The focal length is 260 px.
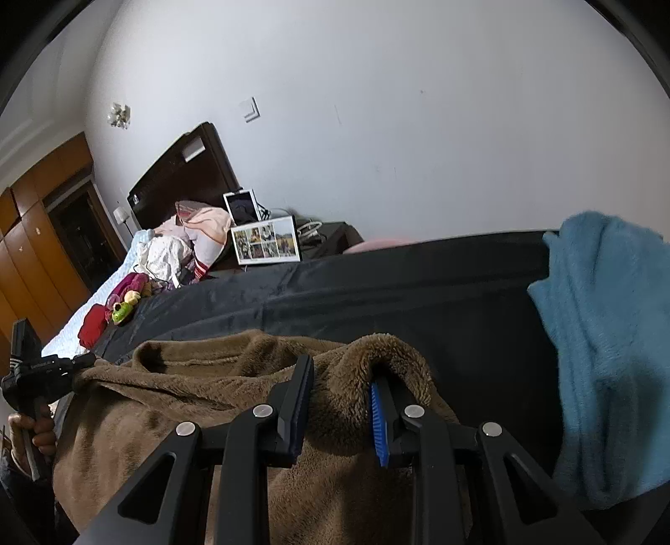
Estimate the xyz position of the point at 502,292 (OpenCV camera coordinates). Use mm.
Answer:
(165, -3, 224)

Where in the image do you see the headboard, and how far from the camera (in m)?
(184, 176), 1.161 m

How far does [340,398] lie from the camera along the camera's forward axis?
0.096 metres

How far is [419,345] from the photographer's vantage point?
212mm

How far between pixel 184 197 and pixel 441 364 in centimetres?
162.9

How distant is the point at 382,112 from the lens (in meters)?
0.617

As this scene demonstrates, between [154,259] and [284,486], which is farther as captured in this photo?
[154,259]

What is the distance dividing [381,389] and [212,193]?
136.9 centimetres

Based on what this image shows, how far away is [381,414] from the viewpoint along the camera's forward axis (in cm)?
7.7

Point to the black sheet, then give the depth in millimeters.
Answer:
(419, 289), 263 millimeters

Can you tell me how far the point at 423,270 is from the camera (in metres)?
0.285

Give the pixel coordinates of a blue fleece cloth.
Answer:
(607, 336)

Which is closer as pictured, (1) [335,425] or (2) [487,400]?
(1) [335,425]

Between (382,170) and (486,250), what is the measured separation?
1.935ft

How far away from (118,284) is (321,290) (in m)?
1.216

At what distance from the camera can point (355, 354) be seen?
104 mm

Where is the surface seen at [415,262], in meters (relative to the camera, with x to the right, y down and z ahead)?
(0.092, -0.040, 0.301)

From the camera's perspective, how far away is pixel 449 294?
9.68 inches

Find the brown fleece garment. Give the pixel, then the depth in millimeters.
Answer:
[189, 403], 198 millimeters

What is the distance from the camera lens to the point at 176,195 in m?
1.315

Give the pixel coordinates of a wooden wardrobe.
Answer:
[38, 252]

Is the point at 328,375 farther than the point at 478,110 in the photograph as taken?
No
